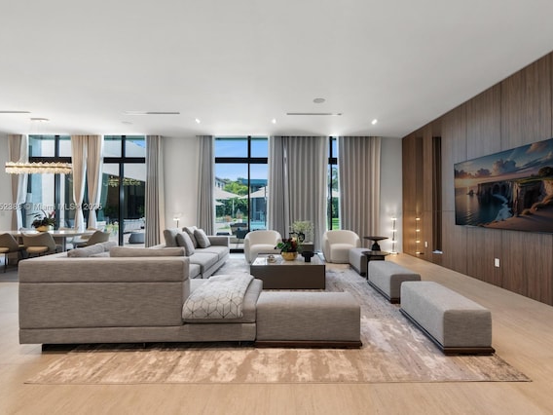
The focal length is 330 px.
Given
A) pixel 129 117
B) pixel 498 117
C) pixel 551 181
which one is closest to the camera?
pixel 551 181

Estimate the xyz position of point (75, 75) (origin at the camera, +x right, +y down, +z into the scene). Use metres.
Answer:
(-2.90, -1.91, 4.88)

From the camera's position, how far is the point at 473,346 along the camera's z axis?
2.65m

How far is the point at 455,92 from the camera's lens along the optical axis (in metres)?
5.32

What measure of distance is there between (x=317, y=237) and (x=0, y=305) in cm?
639

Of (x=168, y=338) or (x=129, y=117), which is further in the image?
(x=129, y=117)

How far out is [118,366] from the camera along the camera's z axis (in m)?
2.58

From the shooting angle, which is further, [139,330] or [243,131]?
[243,131]

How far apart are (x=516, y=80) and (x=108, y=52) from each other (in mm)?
5473

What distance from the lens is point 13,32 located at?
12.3ft

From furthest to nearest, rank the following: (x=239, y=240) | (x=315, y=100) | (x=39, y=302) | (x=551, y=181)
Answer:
(x=239, y=240), (x=315, y=100), (x=551, y=181), (x=39, y=302)

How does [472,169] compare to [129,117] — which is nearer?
[472,169]

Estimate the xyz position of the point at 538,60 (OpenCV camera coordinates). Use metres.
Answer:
(3.38, -1.89, 4.10)

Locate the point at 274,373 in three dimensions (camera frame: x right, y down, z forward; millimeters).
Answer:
(-15, 1217, 2413)

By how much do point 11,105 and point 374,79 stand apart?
21.6ft

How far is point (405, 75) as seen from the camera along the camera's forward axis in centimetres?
467

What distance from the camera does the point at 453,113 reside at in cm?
625

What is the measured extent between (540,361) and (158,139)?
871cm

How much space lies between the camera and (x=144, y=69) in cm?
464

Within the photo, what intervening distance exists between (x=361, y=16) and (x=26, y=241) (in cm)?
704

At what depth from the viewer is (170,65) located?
450 cm

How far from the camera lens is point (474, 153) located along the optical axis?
18.1 ft

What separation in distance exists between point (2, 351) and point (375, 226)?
25.0ft
